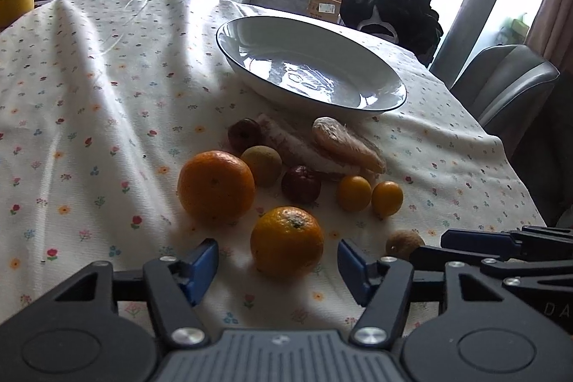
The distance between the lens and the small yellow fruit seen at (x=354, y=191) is 204 millimetres.
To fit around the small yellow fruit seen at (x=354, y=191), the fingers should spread 24 millimetres.
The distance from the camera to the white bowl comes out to 351 millimetres.
